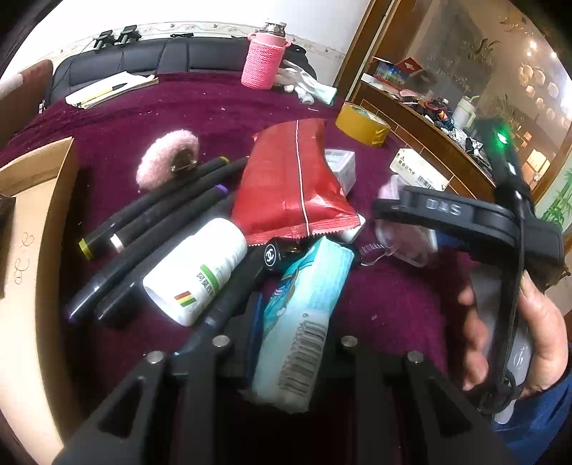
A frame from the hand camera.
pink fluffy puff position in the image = (167, 161)
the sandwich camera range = not in this picture
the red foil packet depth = 5.4 inches
